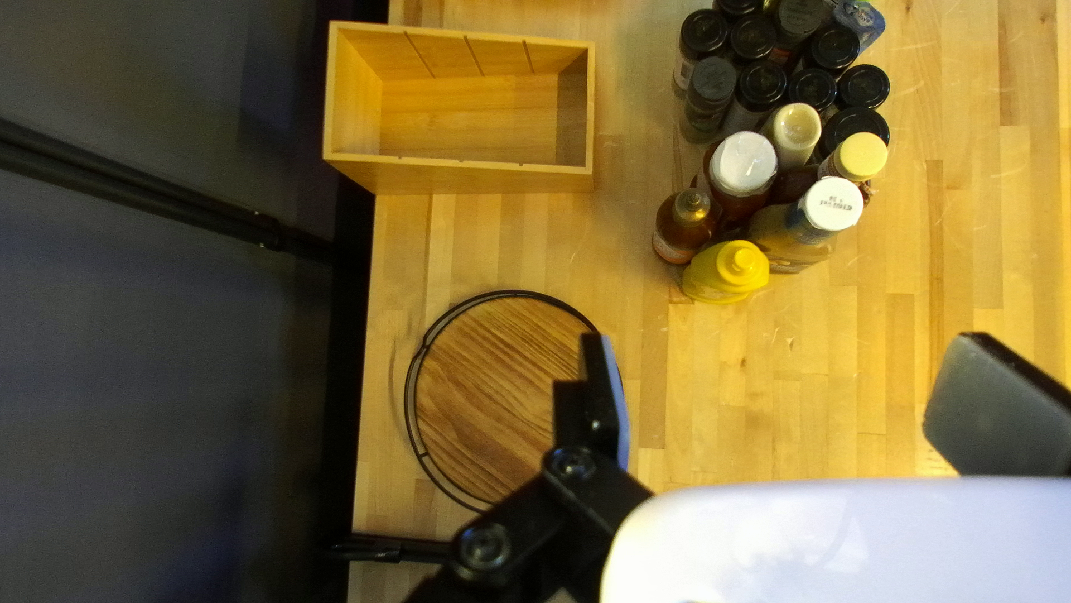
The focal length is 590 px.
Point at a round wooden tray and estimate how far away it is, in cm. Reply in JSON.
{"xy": [500, 348], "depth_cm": 65.4}
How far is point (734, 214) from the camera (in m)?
0.552
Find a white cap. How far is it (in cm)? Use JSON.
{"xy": [745, 158], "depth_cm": 51.1}
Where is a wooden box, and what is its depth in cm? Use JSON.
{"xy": [459, 111], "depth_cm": 70.1}
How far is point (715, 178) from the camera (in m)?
0.520
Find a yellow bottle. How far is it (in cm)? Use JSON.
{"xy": [727, 271], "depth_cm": 51.7}
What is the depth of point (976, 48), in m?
0.631
